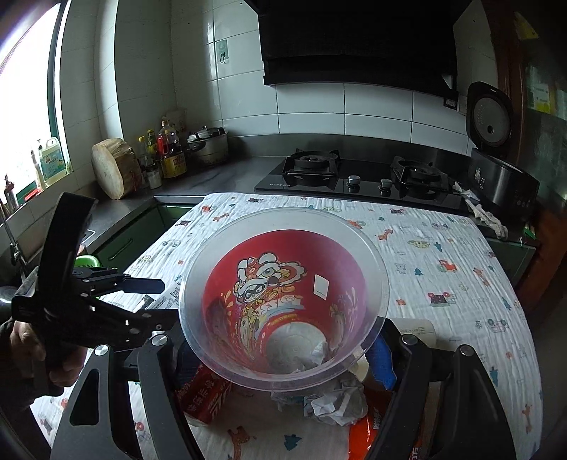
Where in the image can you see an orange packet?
(369,435)

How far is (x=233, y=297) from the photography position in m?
0.119

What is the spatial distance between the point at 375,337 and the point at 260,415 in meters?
0.180

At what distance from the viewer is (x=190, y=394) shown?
0.455 ft

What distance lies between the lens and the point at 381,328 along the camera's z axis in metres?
0.080

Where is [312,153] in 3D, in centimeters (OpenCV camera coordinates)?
(12.3, -37.0, 86.3)

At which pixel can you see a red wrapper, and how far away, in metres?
(206,393), 0.146 metres

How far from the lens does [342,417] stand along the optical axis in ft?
0.359

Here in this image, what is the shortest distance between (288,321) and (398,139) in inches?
40.24

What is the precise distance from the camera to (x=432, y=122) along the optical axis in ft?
2.382

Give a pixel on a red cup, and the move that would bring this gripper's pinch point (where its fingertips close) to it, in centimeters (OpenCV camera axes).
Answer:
[284, 301], offset (0.0, 0.6, 2.2)

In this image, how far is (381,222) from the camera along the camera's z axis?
447 mm

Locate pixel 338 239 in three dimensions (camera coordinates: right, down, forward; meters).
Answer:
(0.027, -0.001, 0.104)

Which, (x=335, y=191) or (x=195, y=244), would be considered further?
(x=335, y=191)

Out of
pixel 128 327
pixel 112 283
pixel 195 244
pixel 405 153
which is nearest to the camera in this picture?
pixel 128 327

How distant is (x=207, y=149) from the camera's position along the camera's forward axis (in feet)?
3.061

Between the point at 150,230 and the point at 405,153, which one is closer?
the point at 150,230

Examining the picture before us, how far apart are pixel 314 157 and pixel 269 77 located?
461mm

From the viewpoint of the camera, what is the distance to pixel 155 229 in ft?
2.624

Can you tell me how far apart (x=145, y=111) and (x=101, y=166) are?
1.225 feet
